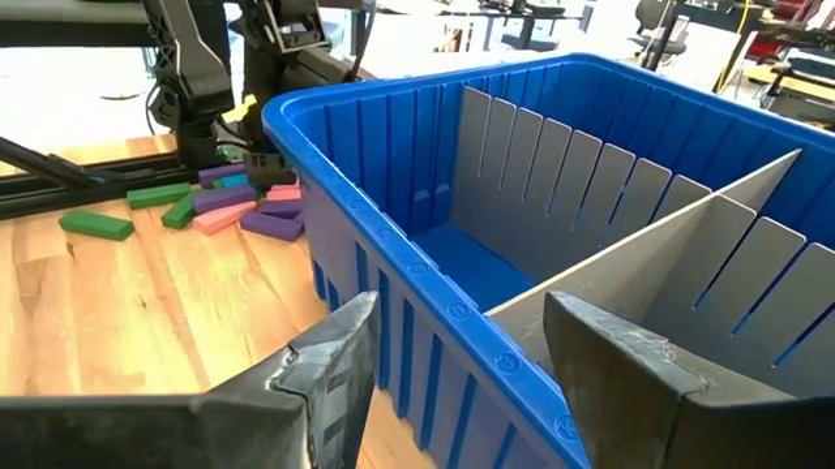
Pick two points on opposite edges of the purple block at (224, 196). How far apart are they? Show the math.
True size ≈ 7.2 cm
Edges: (193, 204), (252, 189)
Size in the image = sqrt((252 - 193)^2 + (204 - 189)^2) = 61 px
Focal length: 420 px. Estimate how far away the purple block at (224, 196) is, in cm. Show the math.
Distance from the camera = focal length * true size / size in the image = 420 * 7.2 / 61 = 49.6 cm
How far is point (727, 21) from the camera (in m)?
2.71
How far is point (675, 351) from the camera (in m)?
0.07
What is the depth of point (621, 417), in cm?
7.2
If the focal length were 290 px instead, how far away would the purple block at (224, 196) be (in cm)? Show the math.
Distance from the camera = focal length * true size / size in the image = 290 * 7.2 / 61 = 34.2 cm
